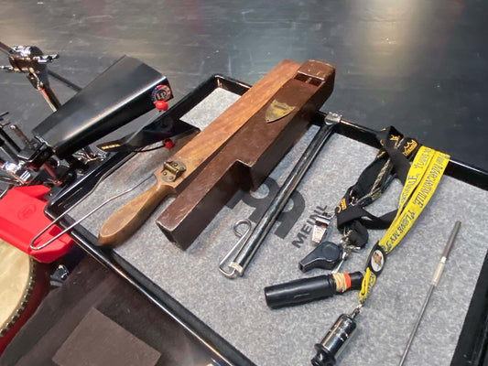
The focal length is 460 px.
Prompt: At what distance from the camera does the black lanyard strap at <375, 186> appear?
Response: 61 centimeters

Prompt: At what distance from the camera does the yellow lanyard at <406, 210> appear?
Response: 57 centimeters

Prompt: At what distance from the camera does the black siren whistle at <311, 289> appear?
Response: 53 centimeters

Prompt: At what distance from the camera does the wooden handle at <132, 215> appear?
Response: 60 centimeters

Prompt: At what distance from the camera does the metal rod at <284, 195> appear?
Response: 62 centimeters

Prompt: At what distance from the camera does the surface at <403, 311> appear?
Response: 53 centimeters

